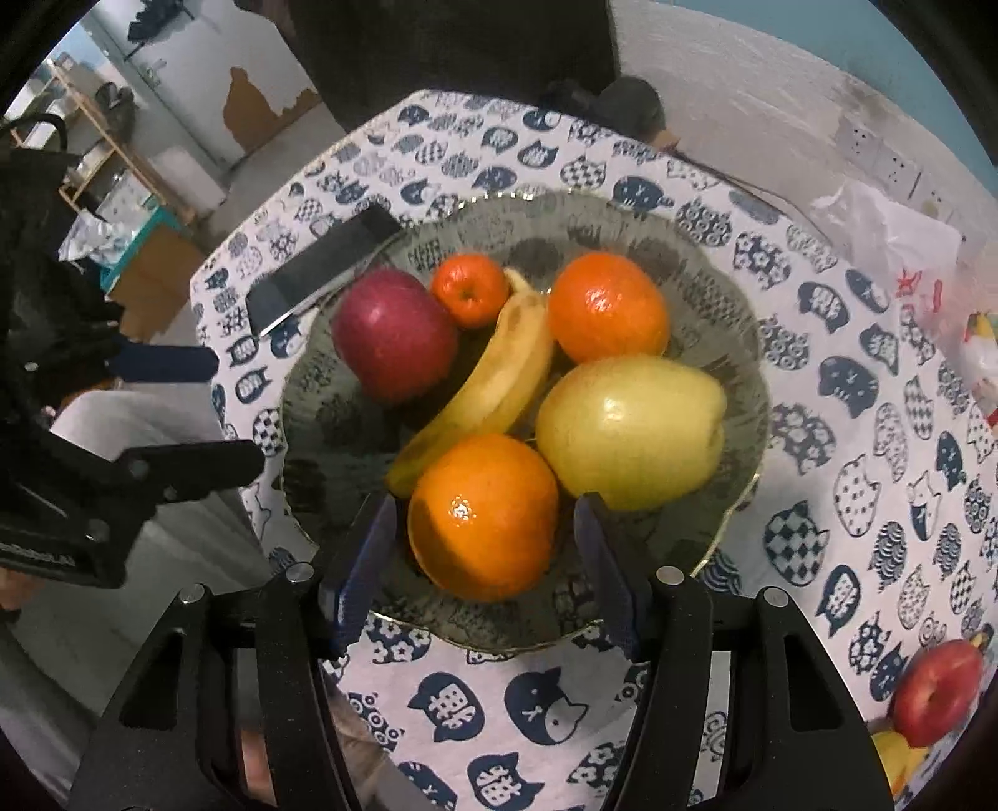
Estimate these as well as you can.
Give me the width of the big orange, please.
Around 0.056 metres across.
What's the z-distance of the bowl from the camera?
Estimated at 0.223 metres.
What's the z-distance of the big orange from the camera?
0.125 metres.
